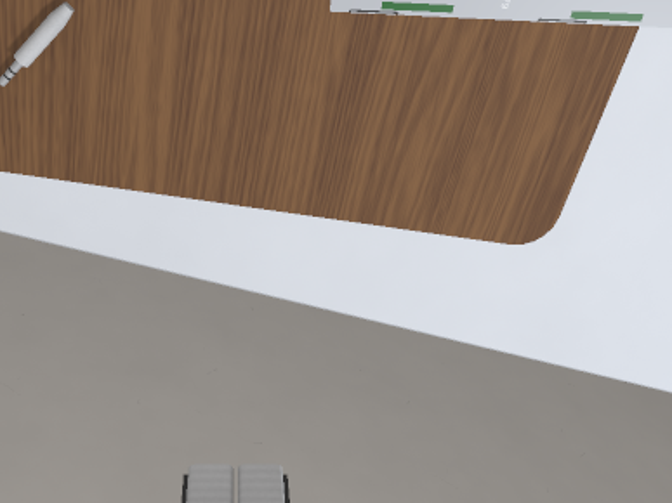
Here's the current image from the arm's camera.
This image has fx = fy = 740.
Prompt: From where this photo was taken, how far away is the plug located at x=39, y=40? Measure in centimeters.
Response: Depth: 28.3 centimeters.

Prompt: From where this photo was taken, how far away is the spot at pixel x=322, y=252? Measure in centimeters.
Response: Depth: 35.3 centimeters.

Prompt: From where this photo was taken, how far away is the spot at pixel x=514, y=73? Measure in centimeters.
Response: Depth: 32.1 centimeters.

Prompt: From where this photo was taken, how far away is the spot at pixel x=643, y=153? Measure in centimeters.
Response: Depth: 34.7 centimeters.

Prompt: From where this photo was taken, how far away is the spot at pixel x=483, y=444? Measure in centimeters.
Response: Depth: 55.4 centimeters.

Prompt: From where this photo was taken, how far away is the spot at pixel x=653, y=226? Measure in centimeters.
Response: Depth: 36.6 centimeters.

